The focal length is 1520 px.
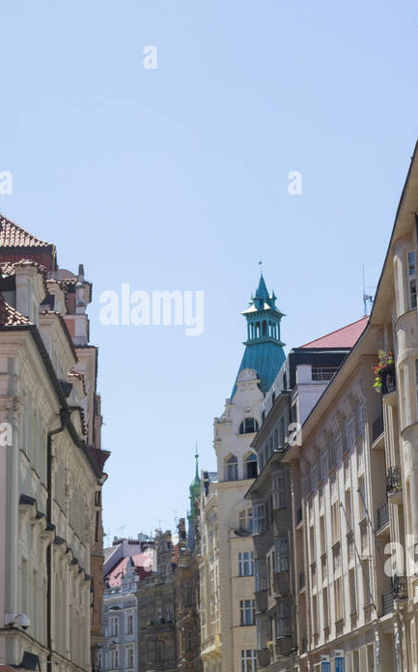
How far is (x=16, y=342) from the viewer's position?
36072 millimetres

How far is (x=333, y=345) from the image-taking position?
7999cm

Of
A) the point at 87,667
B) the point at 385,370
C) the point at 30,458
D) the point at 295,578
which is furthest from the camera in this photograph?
the point at 295,578

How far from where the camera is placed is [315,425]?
69187 mm

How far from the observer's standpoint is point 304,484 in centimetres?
7546

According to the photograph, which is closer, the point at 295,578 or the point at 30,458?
the point at 30,458

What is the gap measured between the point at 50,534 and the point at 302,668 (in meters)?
34.7

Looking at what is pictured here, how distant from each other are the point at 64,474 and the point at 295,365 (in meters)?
29.5

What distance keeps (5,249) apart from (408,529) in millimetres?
17740

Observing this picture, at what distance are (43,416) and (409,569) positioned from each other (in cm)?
1180

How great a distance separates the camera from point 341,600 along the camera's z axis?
206ft

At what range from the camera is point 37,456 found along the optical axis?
41.8m

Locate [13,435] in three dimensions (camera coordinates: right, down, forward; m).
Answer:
(-4.64, 2.35, 35.79)

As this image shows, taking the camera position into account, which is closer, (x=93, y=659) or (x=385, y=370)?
(x=385, y=370)

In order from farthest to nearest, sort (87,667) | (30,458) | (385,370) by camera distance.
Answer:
(87,667) → (385,370) → (30,458)

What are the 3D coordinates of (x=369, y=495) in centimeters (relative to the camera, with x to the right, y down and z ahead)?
(571, 569, 5441)

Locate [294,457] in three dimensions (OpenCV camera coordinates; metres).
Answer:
(4.34, 6.15, 76.96)

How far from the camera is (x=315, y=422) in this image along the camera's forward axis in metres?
68.6

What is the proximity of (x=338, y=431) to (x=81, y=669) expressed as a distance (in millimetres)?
15645

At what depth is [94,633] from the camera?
64.3 m

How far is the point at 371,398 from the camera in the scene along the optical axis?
55206 millimetres

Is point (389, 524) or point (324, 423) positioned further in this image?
point (324, 423)

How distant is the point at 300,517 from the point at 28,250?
28.9m
